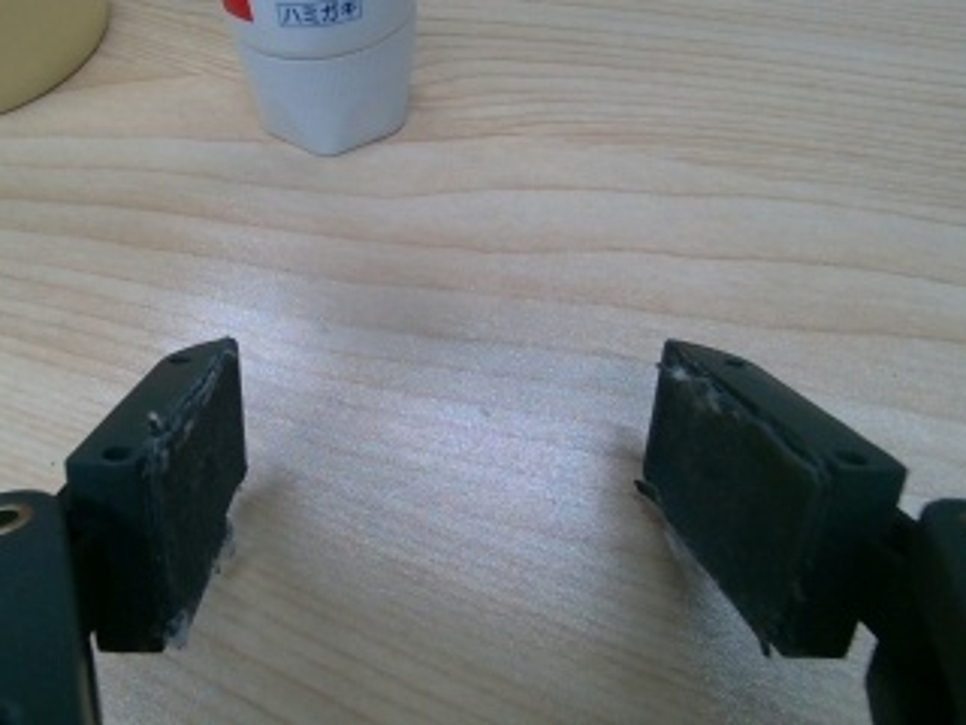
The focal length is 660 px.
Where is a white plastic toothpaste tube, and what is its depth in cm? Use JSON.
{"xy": [327, 49], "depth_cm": 12.2}
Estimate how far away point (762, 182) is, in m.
0.134
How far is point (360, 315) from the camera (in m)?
0.124
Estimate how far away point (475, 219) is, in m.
0.134
